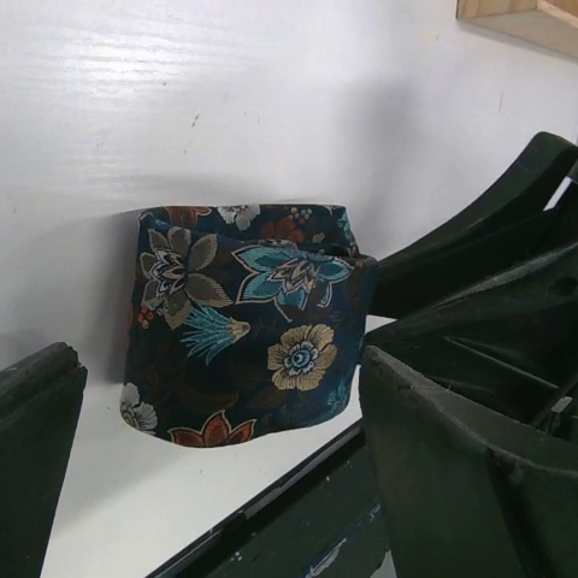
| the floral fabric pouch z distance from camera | 15.7cm. |
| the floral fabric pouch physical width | 8.0cm. |
